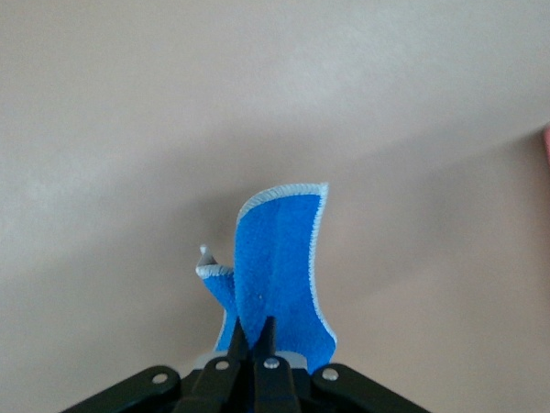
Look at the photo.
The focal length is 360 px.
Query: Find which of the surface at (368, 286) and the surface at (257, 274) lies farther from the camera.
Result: the surface at (368, 286)
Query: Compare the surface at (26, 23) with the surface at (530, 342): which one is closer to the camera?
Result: the surface at (26, 23)
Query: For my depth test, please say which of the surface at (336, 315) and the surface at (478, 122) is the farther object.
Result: the surface at (336, 315)
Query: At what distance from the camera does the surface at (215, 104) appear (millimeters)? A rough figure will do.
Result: 357 millimetres
